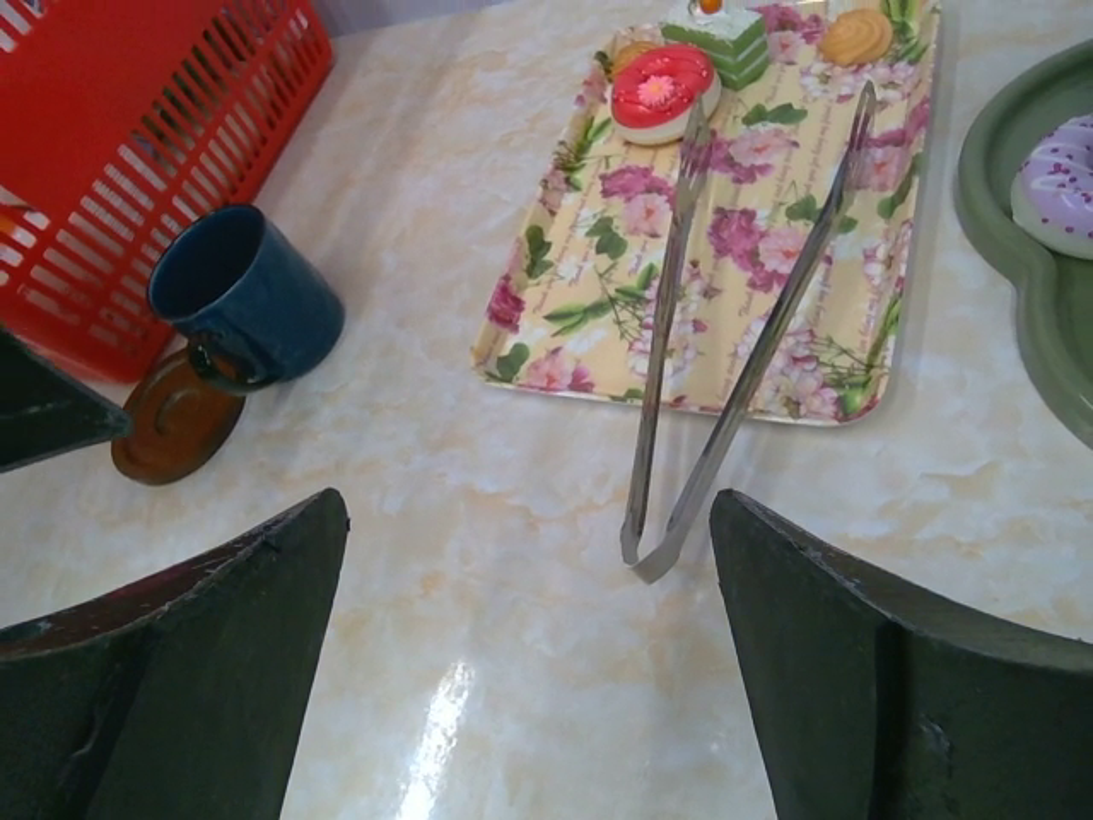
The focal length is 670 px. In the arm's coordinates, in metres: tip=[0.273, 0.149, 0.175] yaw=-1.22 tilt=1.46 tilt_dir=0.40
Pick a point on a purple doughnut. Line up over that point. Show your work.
Purple doughnut: pixel (1056, 175)
Spot straight below the gripper: (679, 666)
Error right in the picture ≈ 0.189 m
Error up in the picture ≈ 0.173 m
Picture right, in the arm's axes = (cos(yaw), sin(yaw)) = (cos(-1.22), sin(-1.22)) = (0.344, -0.939)
Picture up, in the arm's axes = (-sin(yaw), cos(yaw)) = (0.939, 0.344)
Move = error right * picture right + error up * picture up = 0.189 * (0.344, -0.939) + 0.173 * (0.939, 0.344) = (0.227, -0.118) m
New position = tip + move = (0.273, 0.149) + (0.227, -0.118) = (0.500, 0.031) m
Length of the move = sqrt(0.227^2 + (-0.118)^2) = 0.256 m
Lined up to begin with (within 0.02 m)? 0.256 >= 0.02, so no
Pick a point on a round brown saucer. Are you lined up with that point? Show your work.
Round brown saucer: pixel (183, 417)
Spot straight below the gripper: (679, 666)
Error right in the picture ≈ -0.324 m
Error up in the picture ≈ 0.189 m
Picture right, in the arm's axes = (cos(yaw), sin(yaw)) = (cos(-1.22), sin(-1.22)) = (0.344, -0.939)
Picture up, in the arm's axes = (-sin(yaw), cos(yaw)) = (0.939, 0.344)
Move = error right * picture right + error up * picture up = -0.324 * (0.344, -0.939) + 0.189 * (0.939, 0.344) = (0.066, 0.369) m
New position = tip + move = (0.273, 0.149) + (0.066, 0.369) = (0.339, 0.518) m
Length of the move = sqrt(0.066^2 + 0.369^2) = 0.375 m
Lined up (within 0.02 m)? 0.375 >= 0.02, so no
